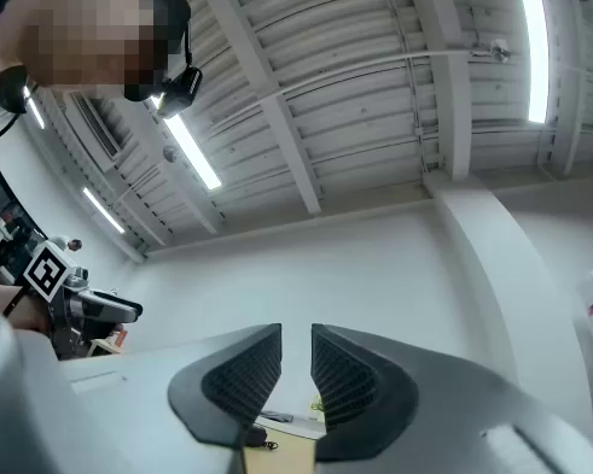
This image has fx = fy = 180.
The range from the camera to the spot at pixel 184,264 is 265 centimeters.
In camera coordinates, the spot at pixel 143,319 has a depth of 222 centimeters.
In terms of distance to the camera, between the spot at pixel 401,251 and the spot at pixel 248,284 the larger belongs to the spot at pixel 248,284.
The distance from the spot at pixel 406,206 to the spot at pixel 143,319 is 388 centimeters.
